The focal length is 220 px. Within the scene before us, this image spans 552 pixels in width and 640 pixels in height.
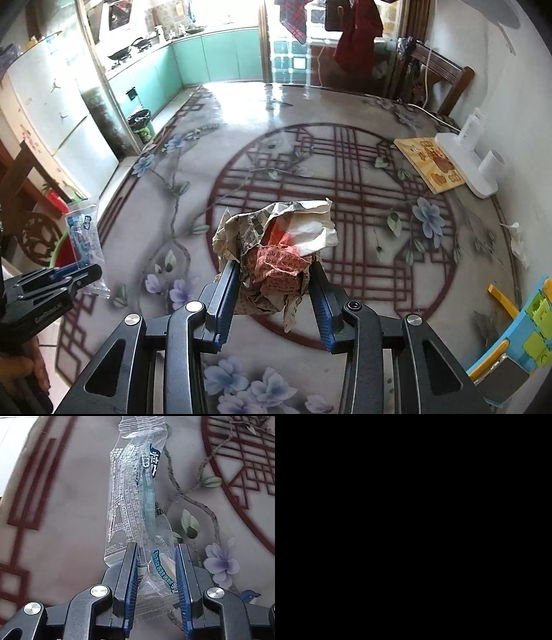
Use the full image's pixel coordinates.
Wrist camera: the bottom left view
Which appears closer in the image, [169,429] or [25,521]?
[25,521]

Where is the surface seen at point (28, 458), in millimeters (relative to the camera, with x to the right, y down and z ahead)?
(-141, -83, 246)

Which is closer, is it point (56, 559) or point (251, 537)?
point (56, 559)

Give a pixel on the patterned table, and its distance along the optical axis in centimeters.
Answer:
(90,501), 23.6 centimeters

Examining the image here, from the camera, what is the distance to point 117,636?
7.0cm

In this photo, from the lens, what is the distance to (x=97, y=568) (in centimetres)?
21.4

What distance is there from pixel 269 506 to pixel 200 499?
0.10 meters

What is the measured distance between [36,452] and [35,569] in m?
0.14

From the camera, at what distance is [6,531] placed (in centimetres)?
21.4

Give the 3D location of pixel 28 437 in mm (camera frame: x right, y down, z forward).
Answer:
(-156, -119, 262)

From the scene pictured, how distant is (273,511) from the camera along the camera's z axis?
256 mm

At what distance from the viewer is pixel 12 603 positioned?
0.19 meters

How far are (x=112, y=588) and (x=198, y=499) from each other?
0.19 metres

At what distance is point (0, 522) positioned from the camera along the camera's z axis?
0.710 feet

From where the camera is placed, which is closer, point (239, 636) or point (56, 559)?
point (239, 636)

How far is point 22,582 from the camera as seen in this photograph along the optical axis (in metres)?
0.20

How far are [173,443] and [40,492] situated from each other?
7.17 inches

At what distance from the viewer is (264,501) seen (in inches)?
10.23
